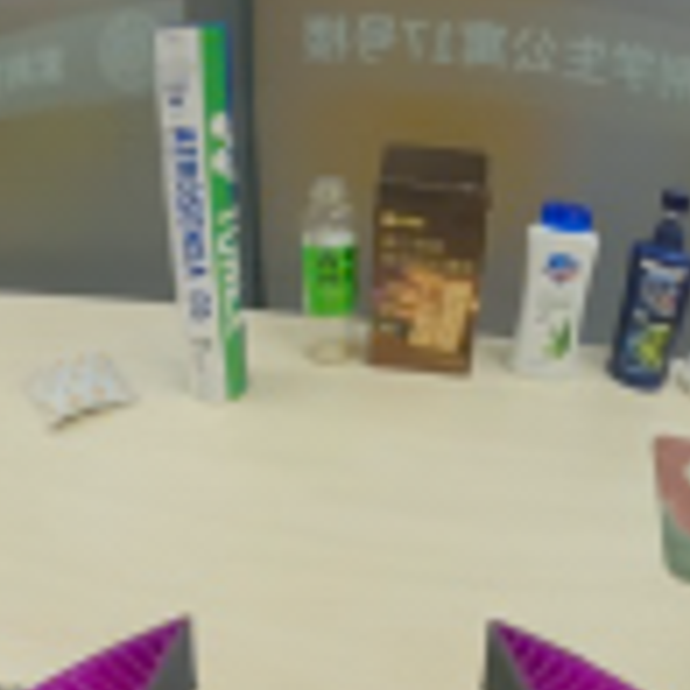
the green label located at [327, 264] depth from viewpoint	26.4 inches
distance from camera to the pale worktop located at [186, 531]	19.2 inches
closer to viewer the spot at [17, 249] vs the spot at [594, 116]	the spot at [594, 116]
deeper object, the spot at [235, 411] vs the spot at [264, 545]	the spot at [235, 411]
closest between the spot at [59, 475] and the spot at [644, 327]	the spot at [59, 475]
